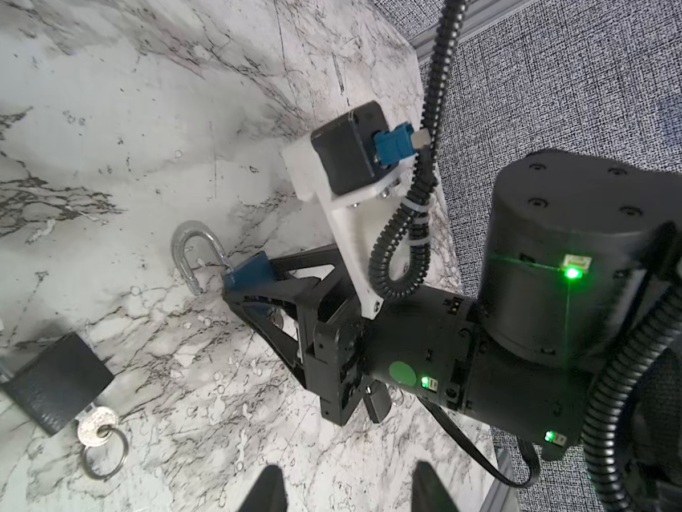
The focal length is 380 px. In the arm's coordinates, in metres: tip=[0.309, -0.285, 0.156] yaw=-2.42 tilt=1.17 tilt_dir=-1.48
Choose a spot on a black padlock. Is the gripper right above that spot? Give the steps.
Black padlock: at (60, 383)
Where the gripper would land: (76, 460)
Error right in the image ≈ -0.018 m
Error up in the image ≈ 0.030 m
Image right, in the arm's axes = (cos(yaw), sin(yaw)) = (cos(-2.42), sin(-2.42)) = (-0.751, -0.661)
Image up, in the arm's axes = (-sin(yaw), cos(yaw)) = (0.661, -0.751)
Move = error right × image right + error up × image up = -0.018 × (-0.751, -0.661) + 0.030 × (0.661, -0.751) = (0.033, -0.011) m
New position = tip + move = (0.309, -0.285) + (0.033, -0.011) = (0.342, -0.296) m
Length of the move = √(0.033² + (-0.011)²) = 0.035 m
Lined up (within 0.02 m)? 0.035 ≥ 0.02, so no
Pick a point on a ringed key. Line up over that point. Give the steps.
Ringed key: at (97, 429)
Where the gripper would land: (76, 460)
Error right in the image ≈ 0.004 m
Error up in the image ≈ 0.012 m
Image right, in the arm's axes = (cos(yaw), sin(yaw)) = (cos(-2.42), sin(-2.42)) = (-0.751, -0.661)
Image up, in the arm's axes = (-sin(yaw), cos(yaw)) = (0.661, -0.751)
Move = error right × image right + error up × image up = 0.004 × (-0.751, -0.661) + 0.012 × (0.661, -0.751) = (0.005, -0.012) m
New position = tip + move = (0.309, -0.285) + (0.005, -0.012) = (0.314, -0.297) m
Length of the move = √(0.005² + (-0.012)²) = 0.013 m
Lined up to begin with (within 0.02 m)? 0.013 < 0.02, so yes
